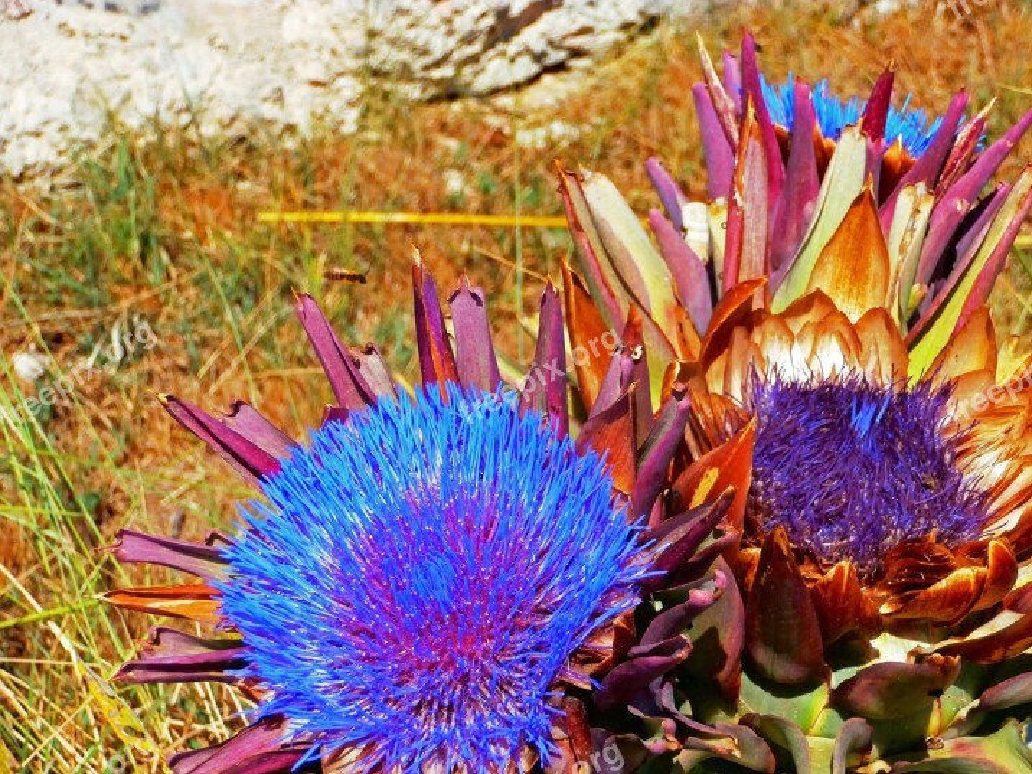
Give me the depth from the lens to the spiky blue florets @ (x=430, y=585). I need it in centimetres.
Approximately 31.9 centimetres.
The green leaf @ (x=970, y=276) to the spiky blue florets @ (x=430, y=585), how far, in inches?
Straight line: 5.1 inches.
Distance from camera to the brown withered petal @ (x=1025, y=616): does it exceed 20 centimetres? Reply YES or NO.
YES
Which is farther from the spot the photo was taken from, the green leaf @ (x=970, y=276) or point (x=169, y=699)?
Point (x=169, y=699) is further away.
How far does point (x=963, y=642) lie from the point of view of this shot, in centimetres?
Somewhere near 32.8 centimetres.
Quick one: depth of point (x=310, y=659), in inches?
About 12.6 inches.
